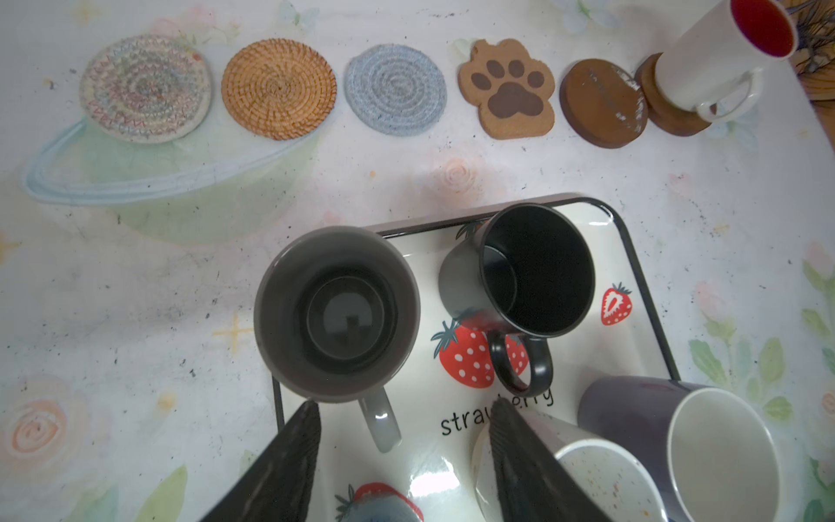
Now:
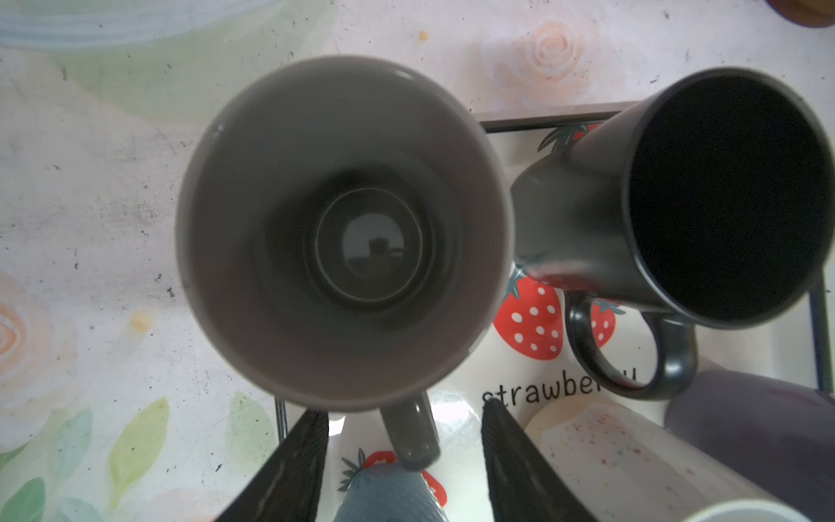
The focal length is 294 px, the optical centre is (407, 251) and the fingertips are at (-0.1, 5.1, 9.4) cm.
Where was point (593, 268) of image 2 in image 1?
[484, 313]
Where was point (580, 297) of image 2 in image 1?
[496, 334]
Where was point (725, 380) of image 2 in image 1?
[612, 383]
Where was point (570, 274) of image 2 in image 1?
[481, 320]
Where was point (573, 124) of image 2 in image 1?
[475, 221]
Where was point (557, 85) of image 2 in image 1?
[463, 196]
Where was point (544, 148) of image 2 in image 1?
[459, 236]
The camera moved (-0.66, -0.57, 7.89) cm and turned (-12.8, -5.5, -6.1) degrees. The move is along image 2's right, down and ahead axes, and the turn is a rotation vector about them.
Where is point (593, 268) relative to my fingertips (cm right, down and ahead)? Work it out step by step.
Match in image 1: (484, 313)
Lens distortion: small
With the camera's turn undone = (484, 313) rotated by (12.8, 5.5, 6.1) degrees = (509, 257)
Parallax in x = 509 - 593 = -84 px
Pixels from centre = 509 - 407 = 102 px
Depth = (focal length × move right - pixels from centre × move ahead) / parallax = (294 × (-0.66) - 102 × 7.89) / (-84) = (-194.04 - 804.78) / (-84) = -998.82 / (-84) = 11.9 cm
Right of the camera = (x - centre x) × depth / focal length = (593 - 407) × 11.9 / 294 = 7.5 cm
Down from the camera = (y - centre y) × depth / focal length = (268 - 251) × 11.9 / 294 = 0.7 cm
From the fingertips = (right, down, depth) - fingertips = (7.5, 0.7, 11.9) - (-0.1, 5.1, 9.4) = (7.6, -4.4, 2.5) cm
Between the fingers? no
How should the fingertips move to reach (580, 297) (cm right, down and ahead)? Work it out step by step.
Match in image 1: (496, 334)
Lens distortion: small
With the camera's turn undone = (496, 334) rotated by (12.8, 5.5, 6.1) degrees = (518, 278)
Parallax in x = 518 - 580 = -62 px
Pixels from centre = 518 - 407 = 111 px
Depth = (focal length × move right - pixels from centre × move ahead) / parallax = (294 × (-0.66) - 111 × 7.89) / (-62) = (-194.04 - 875.79) / (-62) = -1069.83 / (-62) = 17.3 cm
Right of the camera ≈ 10.2 cm
Down from the camera ≈ 2.5 cm
From the fingertips = (right, down, depth) - fingertips = (10.2, 2.5, 17.3) - (-0.1, 5.1, 9.4) = (10.3, -2.6, 7.9) cm
Between the fingers? no
